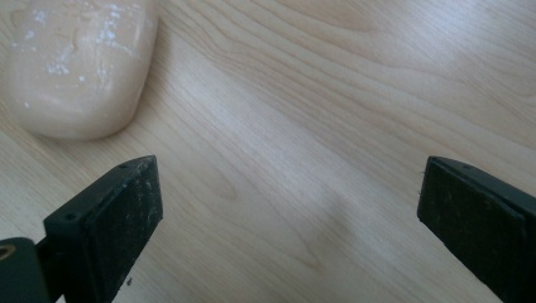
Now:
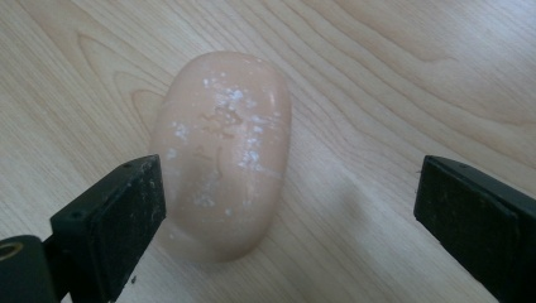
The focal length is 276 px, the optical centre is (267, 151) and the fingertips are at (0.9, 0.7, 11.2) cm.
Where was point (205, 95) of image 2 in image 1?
out of view
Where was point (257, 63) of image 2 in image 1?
out of view
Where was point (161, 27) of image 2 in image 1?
out of view
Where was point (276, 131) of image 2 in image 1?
[134, 19]
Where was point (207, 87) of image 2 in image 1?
out of view
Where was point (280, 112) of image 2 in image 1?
[139, 5]
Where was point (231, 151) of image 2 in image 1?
[88, 30]
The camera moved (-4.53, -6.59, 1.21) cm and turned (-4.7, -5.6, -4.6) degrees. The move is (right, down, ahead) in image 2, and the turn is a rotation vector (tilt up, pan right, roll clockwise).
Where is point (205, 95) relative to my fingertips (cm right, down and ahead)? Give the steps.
In image 1: out of view, so can't triangulate
Estimated depth: about 11.8 cm
Right of the camera = (x - centre x) * depth / focal length = (205 - 267) * 11.8 / 276 = -2.7 cm
Down from the camera = (y - centre y) * depth / focal length = (95 - 151) * 11.8 / 276 = -2.4 cm
Offset = (right, down, depth) - fingertips = (-2.7, -2.4, 11.8) - (0.9, 0.7, 11.2) = (-3.6, -3.1, 0.6) cm
Would closing now pinch that exact spot? no
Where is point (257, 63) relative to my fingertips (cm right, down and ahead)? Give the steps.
In image 1: out of view, so can't triangulate
Estimated depth: about 12.6 cm
Right of the camera = (x - centre x) * depth / focal length = (257 - 267) * 12.6 / 276 = -0.5 cm
Down from the camera = (y - centre y) * depth / focal length = (63 - 151) * 12.6 / 276 = -4.0 cm
Offset = (right, down, depth) - fingertips = (-0.5, -4.0, 12.6) - (0.9, 0.7, 11.2) = (-1.4, -4.7, 1.4) cm
Would closing now pinch that exact spot? no
